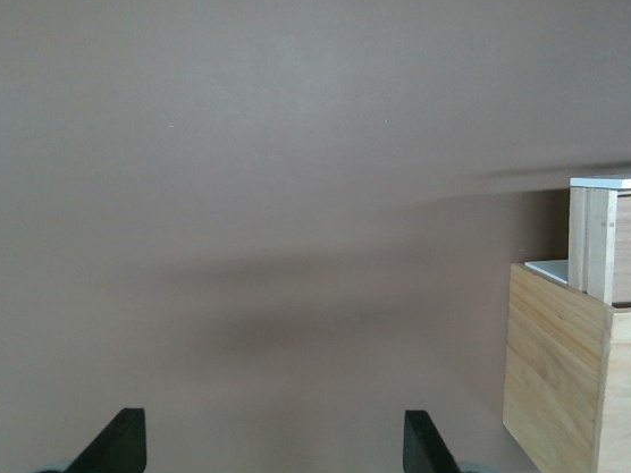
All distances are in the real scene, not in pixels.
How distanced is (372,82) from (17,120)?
0.445m

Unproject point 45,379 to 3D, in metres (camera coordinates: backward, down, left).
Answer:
(-0.603, 0.203, 0.383)

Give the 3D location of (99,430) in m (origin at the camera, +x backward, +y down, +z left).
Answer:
(-0.621, 0.284, 0.317)

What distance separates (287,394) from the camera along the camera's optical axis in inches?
24.77

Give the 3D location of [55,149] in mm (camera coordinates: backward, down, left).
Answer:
(-548, -110, 329)

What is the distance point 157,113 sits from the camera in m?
0.549

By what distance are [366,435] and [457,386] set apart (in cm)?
15.5

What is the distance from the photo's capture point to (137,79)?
54.0cm

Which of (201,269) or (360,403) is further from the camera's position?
(360,403)

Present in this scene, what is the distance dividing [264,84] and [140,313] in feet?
1.137

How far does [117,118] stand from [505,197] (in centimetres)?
51.5

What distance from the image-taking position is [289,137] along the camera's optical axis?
56.5 cm

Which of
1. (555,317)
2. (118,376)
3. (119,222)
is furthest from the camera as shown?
(118,376)

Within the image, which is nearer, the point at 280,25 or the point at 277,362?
the point at 280,25

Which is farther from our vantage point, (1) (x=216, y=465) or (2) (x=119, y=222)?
(1) (x=216, y=465)

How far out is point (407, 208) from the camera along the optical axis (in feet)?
1.944

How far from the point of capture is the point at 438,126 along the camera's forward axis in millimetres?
574

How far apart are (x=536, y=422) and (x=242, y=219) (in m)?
0.457

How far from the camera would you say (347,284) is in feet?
1.988

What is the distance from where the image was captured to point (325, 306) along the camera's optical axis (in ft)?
1.999

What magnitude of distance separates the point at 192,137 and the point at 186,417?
39.7 centimetres

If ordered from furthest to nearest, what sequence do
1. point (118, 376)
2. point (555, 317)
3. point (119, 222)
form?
point (118, 376) → point (119, 222) → point (555, 317)

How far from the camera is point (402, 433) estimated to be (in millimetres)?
654
